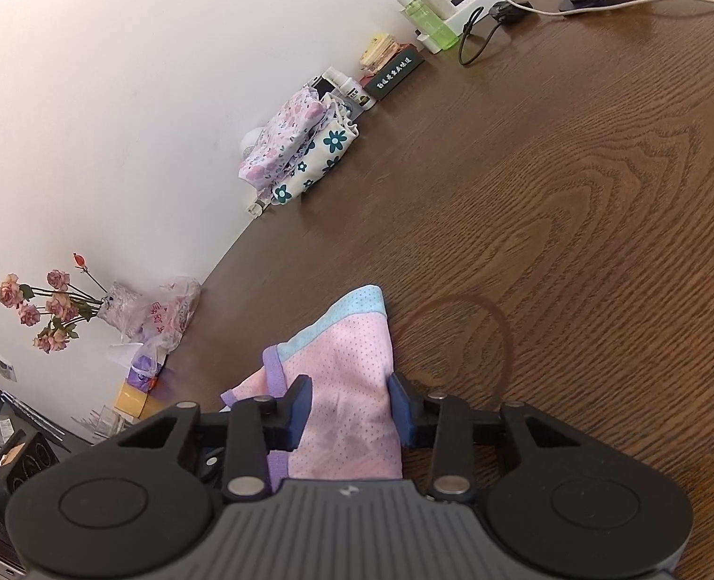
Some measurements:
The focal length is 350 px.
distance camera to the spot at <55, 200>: 69.8 cm
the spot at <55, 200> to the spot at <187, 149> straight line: 49.1 cm
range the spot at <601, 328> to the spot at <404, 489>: 9.8 cm
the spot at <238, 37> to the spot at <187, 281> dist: 57.8 cm
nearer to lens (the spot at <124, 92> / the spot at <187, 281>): the spot at <124, 92>
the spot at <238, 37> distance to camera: 50.2 cm
